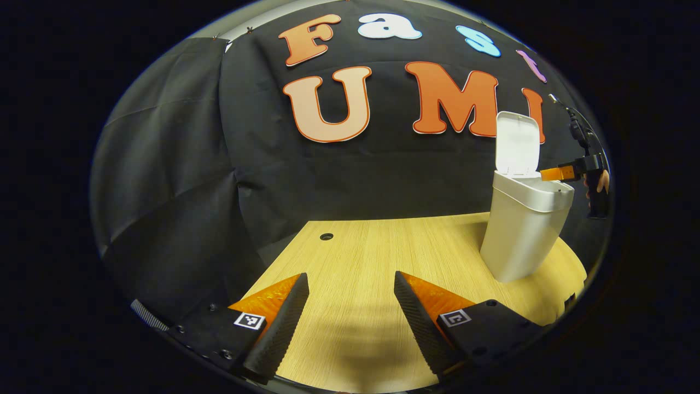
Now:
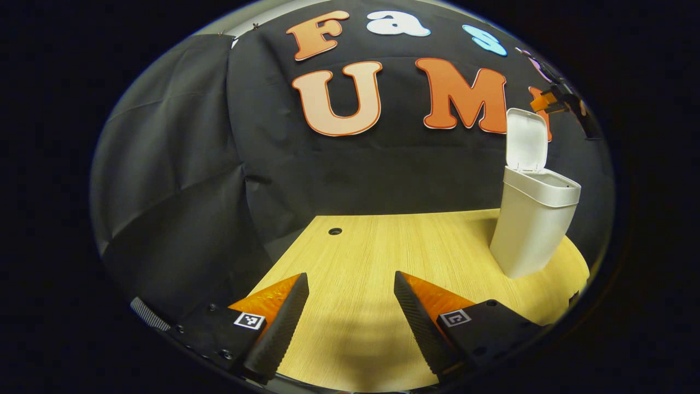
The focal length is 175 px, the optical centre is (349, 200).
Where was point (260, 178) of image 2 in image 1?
[252, 184]
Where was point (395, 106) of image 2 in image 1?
[384, 112]
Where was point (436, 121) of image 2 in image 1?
[425, 126]
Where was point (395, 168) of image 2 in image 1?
[384, 174]
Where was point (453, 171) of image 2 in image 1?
[442, 175]
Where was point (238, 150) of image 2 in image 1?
[231, 157]
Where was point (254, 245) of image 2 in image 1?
[248, 250]
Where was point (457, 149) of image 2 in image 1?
[447, 154]
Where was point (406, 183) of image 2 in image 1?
[395, 188]
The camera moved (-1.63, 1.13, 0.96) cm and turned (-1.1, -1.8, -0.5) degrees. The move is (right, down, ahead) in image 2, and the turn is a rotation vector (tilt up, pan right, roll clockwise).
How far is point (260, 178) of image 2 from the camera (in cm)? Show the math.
Same point in image 1: (252, 184)
Lens distortion: too large to triangulate
Depth by eye ≈ 64.7 cm
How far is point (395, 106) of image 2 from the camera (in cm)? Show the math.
Same point in image 1: (384, 112)
Lens distortion: too large to triangulate
Depth by eye ≈ 50.1 cm
